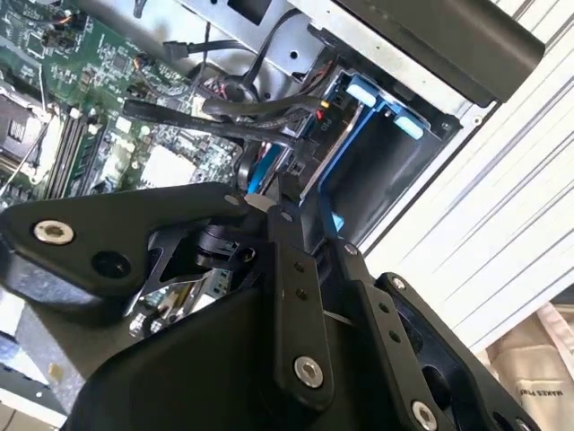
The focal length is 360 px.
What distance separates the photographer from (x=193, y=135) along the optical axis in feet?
1.14

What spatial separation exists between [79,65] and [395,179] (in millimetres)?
305

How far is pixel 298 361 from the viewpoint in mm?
65

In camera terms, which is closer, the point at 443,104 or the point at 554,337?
the point at 443,104

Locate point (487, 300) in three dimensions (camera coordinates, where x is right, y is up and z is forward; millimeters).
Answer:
(241, -102, 420)

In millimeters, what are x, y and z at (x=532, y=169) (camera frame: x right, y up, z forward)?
(243, 45, 346)

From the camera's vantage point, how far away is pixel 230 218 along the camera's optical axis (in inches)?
4.05

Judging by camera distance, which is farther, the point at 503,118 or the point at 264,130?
the point at 503,118

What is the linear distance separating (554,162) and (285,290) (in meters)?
0.37

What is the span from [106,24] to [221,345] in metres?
0.35

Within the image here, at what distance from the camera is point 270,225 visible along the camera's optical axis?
109 millimetres

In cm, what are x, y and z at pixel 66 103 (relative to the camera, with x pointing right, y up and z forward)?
(-21.5, 10.9, 34.5)

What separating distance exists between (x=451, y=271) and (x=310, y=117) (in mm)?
295

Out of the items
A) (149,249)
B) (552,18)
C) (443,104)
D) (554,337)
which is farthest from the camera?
(554,337)

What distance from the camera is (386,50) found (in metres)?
0.17

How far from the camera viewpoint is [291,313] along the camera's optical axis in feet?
0.25

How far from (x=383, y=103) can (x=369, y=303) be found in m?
0.16

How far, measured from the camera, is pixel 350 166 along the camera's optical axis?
0.34 metres

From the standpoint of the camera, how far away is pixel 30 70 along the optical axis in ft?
1.10

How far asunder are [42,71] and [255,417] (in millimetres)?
393

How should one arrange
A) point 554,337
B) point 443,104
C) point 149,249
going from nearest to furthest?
1. point 149,249
2. point 443,104
3. point 554,337

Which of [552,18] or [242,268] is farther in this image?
[552,18]

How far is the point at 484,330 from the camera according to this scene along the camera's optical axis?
0.44 meters
